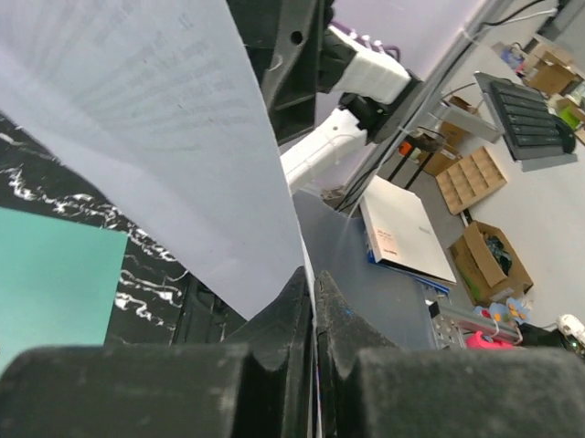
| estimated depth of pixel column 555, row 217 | 2.33 m |
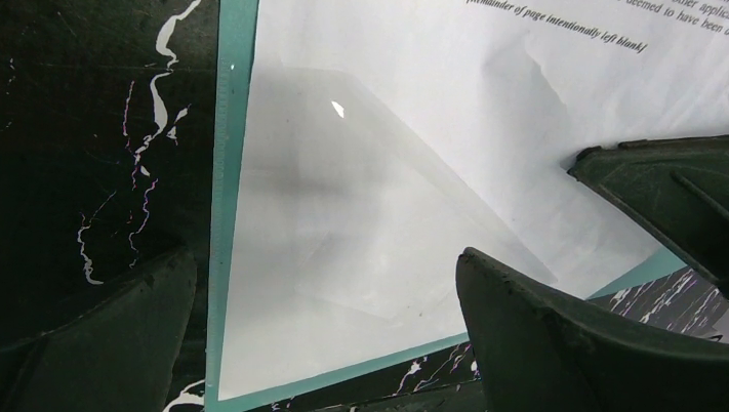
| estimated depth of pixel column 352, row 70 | 0.14 m |
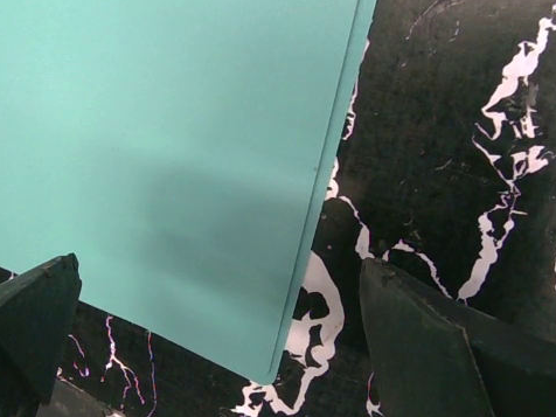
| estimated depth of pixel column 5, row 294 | 0.10 m |
